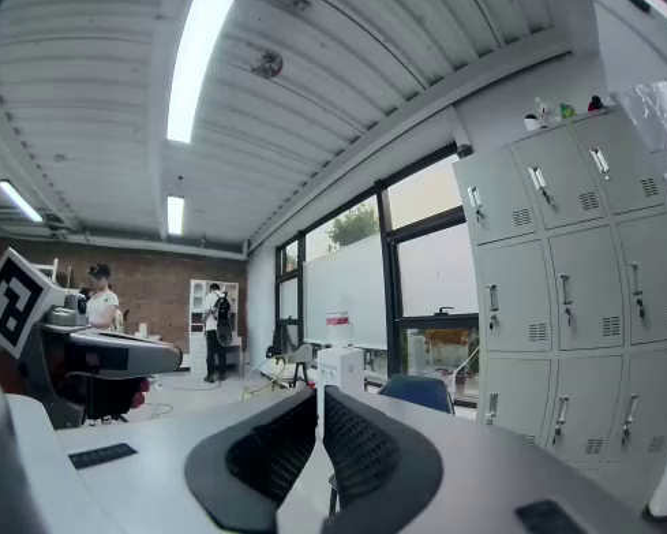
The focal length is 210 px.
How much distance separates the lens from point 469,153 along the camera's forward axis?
3.234ft

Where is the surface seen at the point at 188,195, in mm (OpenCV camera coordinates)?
(-2250, -1161, 2758)

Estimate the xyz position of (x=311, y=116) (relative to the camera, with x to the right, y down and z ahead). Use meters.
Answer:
(-0.196, -1.494, 1.818)

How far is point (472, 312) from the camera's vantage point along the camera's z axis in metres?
1.453

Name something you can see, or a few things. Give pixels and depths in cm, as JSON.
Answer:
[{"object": "chair", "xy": [420, 394], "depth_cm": 87.3}]

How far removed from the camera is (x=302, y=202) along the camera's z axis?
9.585 ft

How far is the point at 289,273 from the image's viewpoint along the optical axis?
3.763 metres

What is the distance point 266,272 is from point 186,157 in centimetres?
258.0

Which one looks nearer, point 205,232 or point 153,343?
point 153,343

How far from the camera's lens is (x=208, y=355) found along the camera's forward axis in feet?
10.047

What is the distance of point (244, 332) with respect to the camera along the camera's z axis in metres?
4.346

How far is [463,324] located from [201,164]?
3.297m

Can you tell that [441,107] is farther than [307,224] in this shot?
No

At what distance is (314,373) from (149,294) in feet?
12.580

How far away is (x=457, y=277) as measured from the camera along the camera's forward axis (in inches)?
62.55

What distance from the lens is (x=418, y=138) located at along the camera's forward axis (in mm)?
1728

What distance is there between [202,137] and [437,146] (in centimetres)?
241.6

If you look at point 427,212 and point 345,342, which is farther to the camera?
point 427,212
